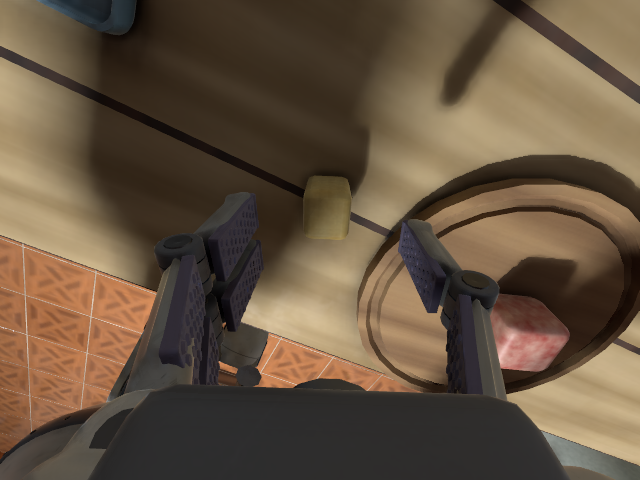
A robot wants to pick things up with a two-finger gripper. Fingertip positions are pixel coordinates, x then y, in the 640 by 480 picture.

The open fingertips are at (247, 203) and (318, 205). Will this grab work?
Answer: No

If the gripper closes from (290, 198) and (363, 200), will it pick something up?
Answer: Yes

